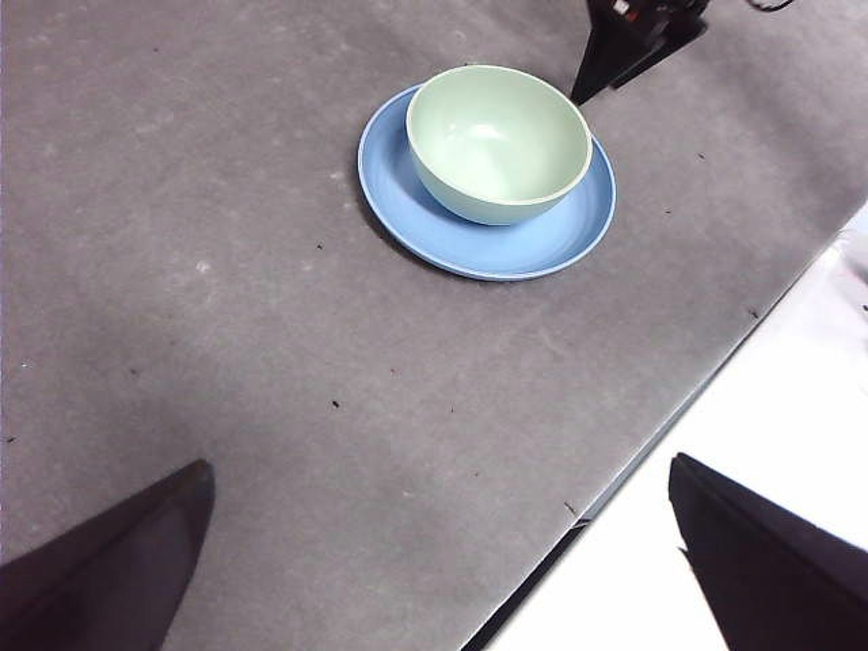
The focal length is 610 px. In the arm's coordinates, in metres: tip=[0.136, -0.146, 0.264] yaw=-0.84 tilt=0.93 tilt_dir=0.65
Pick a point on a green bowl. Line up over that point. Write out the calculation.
Green bowl: pixel (502, 149)
Going straight down, the gripper lands at: (398, 630)
Gap right in the image ≈ 0.070 m
Gap up in the image ≈ 0.356 m
Image right, in the arm's axes = (cos(yaw), sin(yaw)) = (cos(-0.84), sin(-0.84)) = (0.667, -0.745)
Image up, in the arm's axes = (-sin(yaw), cos(yaw)) = (0.745, 0.667)
Move = gap right × image right + gap up × image up = 0.070 × (0.667, -0.745) + 0.356 × (0.745, 0.667) = (0.312, 0.185) m
New position = tip + move = (0.136, -0.146) + (0.312, 0.185) = (0.448, 0.039) m
Distance to move = √(0.312² + 0.185²) = 0.363 m
Lined up already (within 0.02 m)? 0.363 ≥ 0.02, so no
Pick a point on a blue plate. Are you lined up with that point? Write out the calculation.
Blue plate: pixel (535, 247)
Going straight down, the gripper lands at: (398, 630)
Gap right in the image ≈ 0.091 m
Gap up in the image ≈ 0.256 m
Image right, in the arm's axes = (cos(yaw), sin(yaw)) = (cos(-0.84), sin(-0.84)) = (0.667, -0.745)
Image up, in the arm's axes = (-sin(yaw), cos(yaw)) = (0.745, 0.667)
Move = gap right × image right + gap up × image up = 0.091 × (0.667, -0.745) + 0.256 × (0.745, 0.667) = (0.251, 0.103) m
New position = tip + move = (0.136, -0.146) + (0.251, 0.103) = (0.387, -0.043) m
Distance to move = √(0.251² + 0.103²) = 0.271 m
Lined up (within 0.02 m)? 0.271 ≥ 0.02, so no
